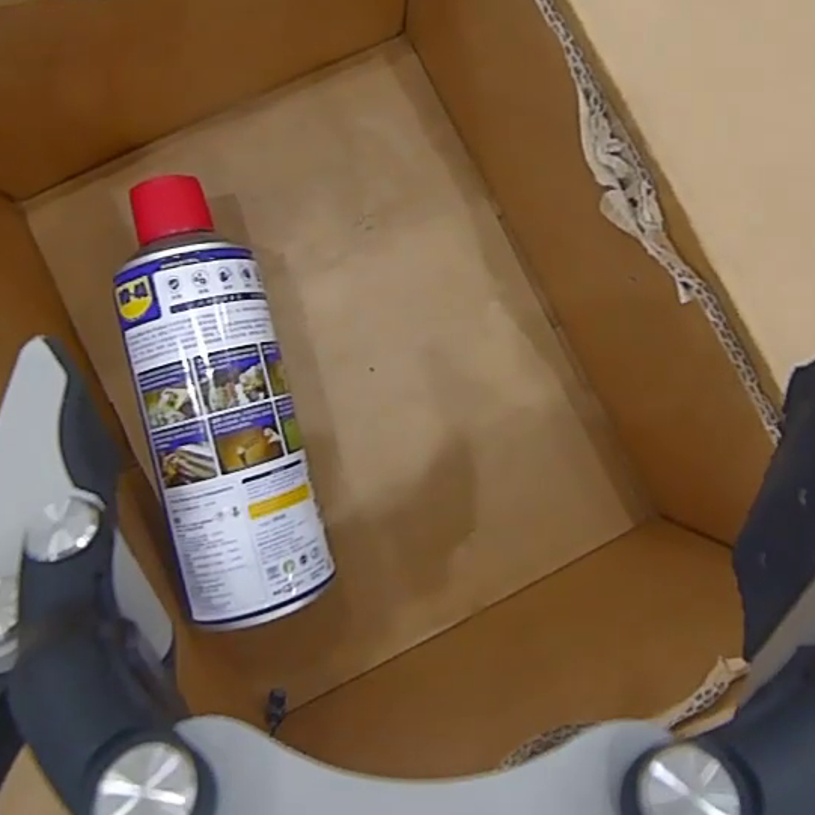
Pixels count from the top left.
the spray can measured width ... 6.0 cm.
the spray can at (204, 351) / the box at (571, 82) distance ... 18.1 cm.
object length the spray can ... 19.5 cm.
